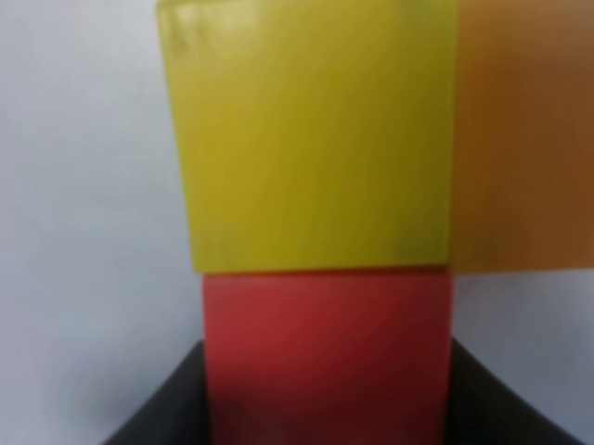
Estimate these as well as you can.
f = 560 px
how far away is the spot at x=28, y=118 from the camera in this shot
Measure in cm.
13.3 centimeters.

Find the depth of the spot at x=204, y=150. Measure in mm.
91 millimeters.

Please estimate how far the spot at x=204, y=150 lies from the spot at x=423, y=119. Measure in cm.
3.5 centimeters.

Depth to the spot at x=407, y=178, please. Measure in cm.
9.3 centimeters.

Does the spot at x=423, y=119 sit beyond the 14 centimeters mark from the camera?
No.

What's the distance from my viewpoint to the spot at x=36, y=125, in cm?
13.4 centimeters.

